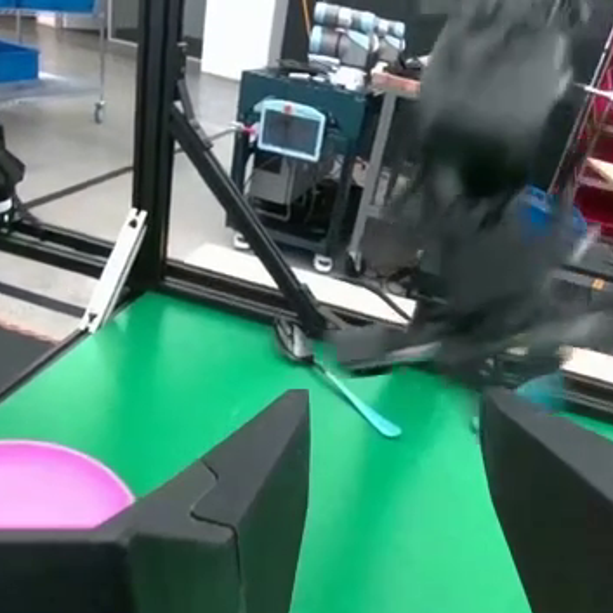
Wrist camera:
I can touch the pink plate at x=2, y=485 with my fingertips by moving 0.25 metres to the left, 0.20 metres down and 0.23 metres forward.
